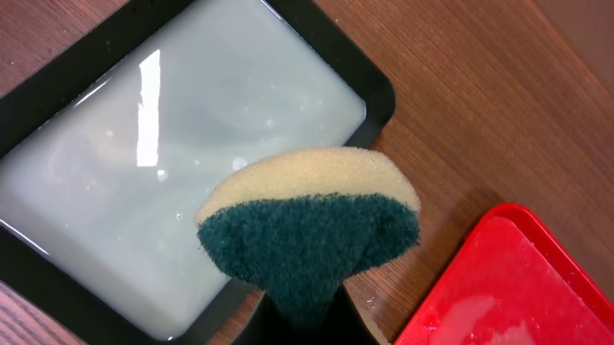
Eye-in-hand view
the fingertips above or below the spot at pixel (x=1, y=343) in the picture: Above
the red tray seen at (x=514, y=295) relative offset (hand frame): 21.1 cm to the right, then 17.8 cm down, then 15.7 cm forward
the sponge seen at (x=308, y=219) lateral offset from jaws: 0.1 cm to the right
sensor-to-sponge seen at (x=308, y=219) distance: 6.0 cm
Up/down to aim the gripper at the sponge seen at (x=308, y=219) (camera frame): Up
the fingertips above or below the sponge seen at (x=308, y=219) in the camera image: Below
